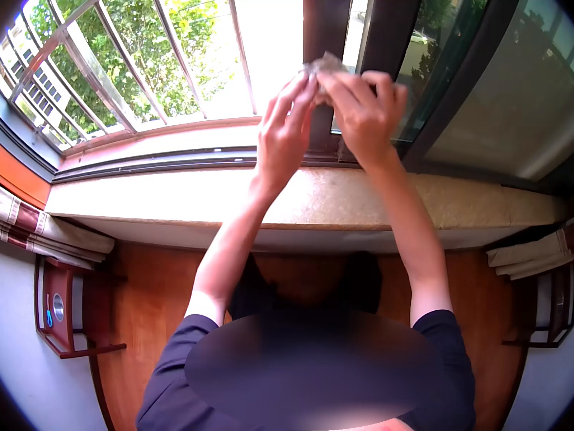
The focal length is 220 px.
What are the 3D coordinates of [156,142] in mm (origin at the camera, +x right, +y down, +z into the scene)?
(-379, -209, 533)

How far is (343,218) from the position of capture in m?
0.415

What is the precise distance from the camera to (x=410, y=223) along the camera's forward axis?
314 millimetres

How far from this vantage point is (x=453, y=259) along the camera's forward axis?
825mm

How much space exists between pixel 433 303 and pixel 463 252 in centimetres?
84.4

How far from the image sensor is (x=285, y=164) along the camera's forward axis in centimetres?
31.5

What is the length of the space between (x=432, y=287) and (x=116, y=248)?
4.380ft

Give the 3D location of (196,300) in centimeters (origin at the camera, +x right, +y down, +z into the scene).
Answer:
(-15.6, 14.7, 33.6)

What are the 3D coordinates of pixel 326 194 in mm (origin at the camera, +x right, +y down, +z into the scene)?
(79, -43, 435)

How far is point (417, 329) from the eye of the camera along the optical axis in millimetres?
249

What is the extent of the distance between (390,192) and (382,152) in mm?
65

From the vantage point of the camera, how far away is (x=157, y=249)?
3.290 ft

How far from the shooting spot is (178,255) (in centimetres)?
104.0

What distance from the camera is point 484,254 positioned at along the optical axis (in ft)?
2.527

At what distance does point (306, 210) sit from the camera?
16.71 inches
